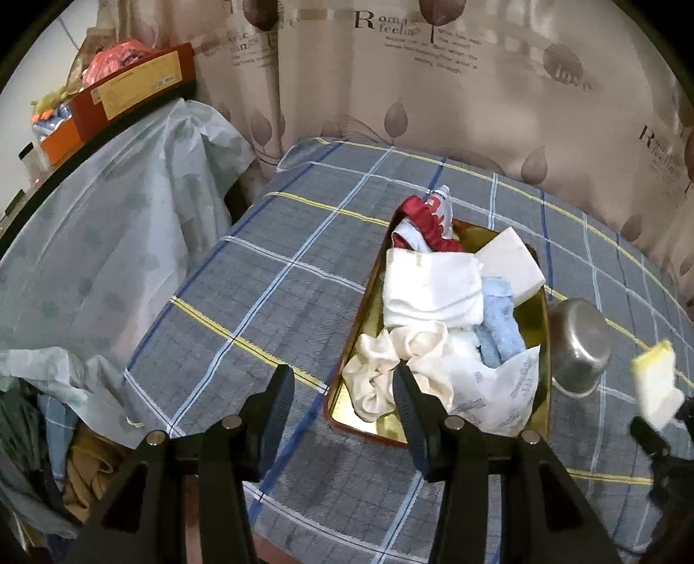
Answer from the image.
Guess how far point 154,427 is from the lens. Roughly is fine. 19 centimeters
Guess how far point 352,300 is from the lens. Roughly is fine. 27 centimeters
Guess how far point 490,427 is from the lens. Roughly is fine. 17 centimeters
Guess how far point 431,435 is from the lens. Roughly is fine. 7 centimeters
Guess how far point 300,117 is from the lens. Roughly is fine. 43 centimeters
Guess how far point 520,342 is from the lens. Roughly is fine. 19 centimeters
